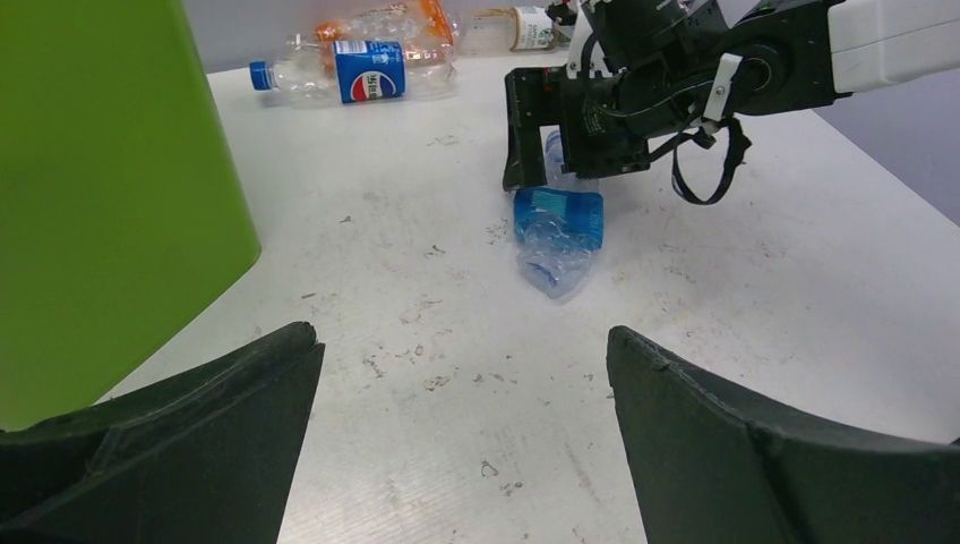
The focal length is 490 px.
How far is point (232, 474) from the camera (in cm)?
9.8
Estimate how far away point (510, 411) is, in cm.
39.4
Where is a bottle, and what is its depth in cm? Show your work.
Position in the image: (331, 73)
Opposite edges: (249, 66), (454, 75)
Apparent size = sqrt((454 - 249)^2 + (75 - 66)^2) = 205 px
True size ≈ 23.7 cm
Distance = focal length * true size / apparent size = 490 * 23.7 / 205 = 56.6 cm
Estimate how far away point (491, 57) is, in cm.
67.0
